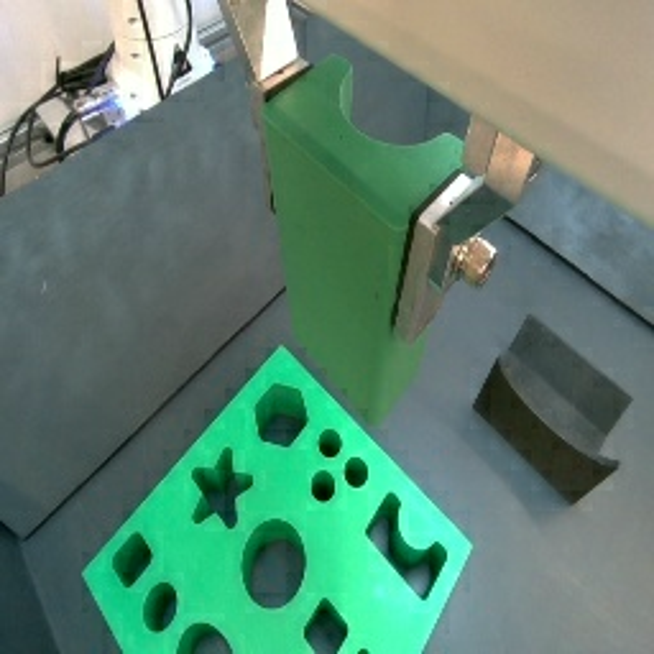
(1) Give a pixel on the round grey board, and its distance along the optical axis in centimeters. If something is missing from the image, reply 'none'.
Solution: none
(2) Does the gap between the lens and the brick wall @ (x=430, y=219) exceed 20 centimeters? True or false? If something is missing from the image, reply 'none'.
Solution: none
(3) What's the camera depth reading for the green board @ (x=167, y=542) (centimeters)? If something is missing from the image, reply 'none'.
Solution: 33.2 centimeters
